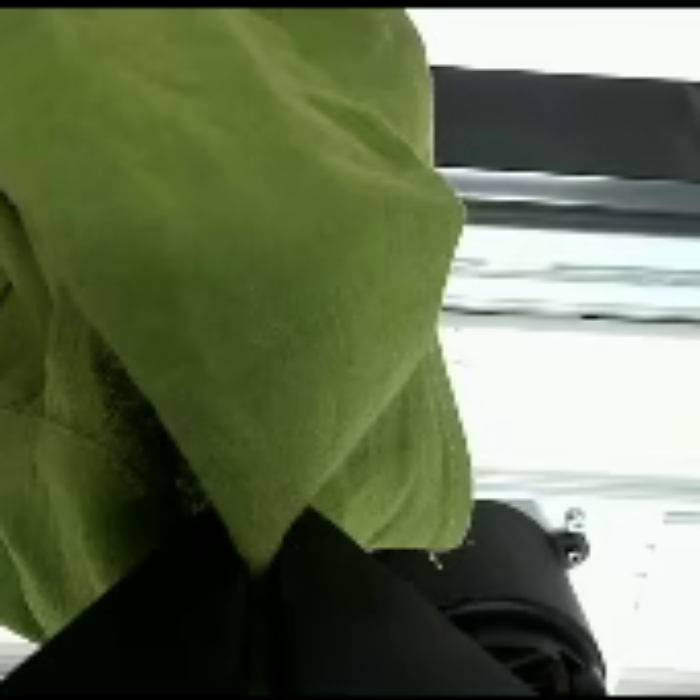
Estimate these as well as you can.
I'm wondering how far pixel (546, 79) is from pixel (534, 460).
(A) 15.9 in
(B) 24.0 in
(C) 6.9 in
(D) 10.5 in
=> C
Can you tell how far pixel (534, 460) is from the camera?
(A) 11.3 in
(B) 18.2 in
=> B
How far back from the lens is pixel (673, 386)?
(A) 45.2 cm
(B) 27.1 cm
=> A
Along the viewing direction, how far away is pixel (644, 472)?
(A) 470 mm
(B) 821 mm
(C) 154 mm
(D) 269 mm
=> A
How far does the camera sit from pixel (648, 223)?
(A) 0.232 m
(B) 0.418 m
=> B
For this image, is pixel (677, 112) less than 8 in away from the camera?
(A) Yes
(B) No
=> B
